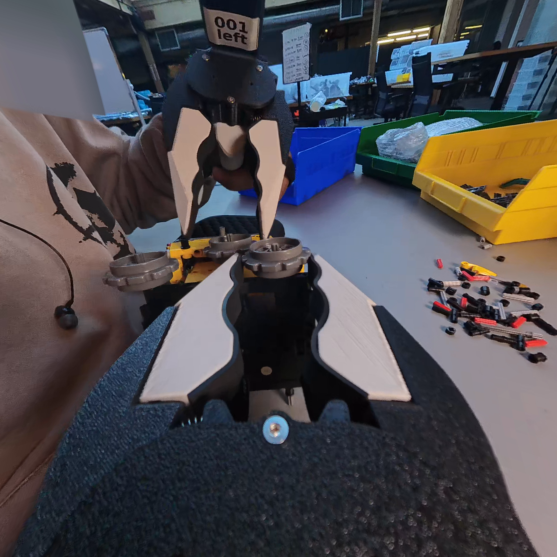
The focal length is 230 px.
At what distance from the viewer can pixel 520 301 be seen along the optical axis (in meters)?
0.237

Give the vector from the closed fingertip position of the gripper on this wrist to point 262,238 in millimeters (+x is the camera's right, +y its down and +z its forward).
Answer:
(-12, -16, 24)

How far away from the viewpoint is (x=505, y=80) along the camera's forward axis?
2341mm

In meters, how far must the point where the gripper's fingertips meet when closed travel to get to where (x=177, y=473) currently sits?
0.121

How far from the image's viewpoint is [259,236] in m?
0.180

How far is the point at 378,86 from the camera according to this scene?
3743mm

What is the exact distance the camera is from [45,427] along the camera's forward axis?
0.551 ft

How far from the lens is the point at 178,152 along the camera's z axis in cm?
17.1

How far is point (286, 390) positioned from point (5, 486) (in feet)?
0.623

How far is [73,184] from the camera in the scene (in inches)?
9.91

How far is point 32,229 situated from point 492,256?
48.2cm

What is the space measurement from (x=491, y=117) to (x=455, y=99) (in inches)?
240.72

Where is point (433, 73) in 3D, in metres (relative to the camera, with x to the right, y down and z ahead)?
(1.930, -2.559, 2.914)

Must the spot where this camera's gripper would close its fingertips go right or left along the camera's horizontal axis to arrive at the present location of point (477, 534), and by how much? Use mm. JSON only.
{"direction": "right", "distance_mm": 33}

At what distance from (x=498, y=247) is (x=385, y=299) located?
0.618 ft

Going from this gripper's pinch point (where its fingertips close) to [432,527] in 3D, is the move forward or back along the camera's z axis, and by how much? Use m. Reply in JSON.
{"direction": "back", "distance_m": 0.114}

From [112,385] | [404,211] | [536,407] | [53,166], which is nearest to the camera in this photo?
[112,385]

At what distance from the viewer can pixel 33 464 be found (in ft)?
0.519

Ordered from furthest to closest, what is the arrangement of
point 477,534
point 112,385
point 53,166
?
1. point 53,166
2. point 112,385
3. point 477,534

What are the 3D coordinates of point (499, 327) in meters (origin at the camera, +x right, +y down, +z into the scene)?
(0.205, 0.045, 0.216)

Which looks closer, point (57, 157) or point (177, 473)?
point (177, 473)

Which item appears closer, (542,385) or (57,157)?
(542,385)

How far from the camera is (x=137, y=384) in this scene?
0.064 m

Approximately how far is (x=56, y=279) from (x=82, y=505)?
0.217m

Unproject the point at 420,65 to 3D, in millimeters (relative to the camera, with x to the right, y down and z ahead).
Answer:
(1604, -2399, 2634)

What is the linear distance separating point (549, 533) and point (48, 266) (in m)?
0.363

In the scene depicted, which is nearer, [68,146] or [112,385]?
[112,385]
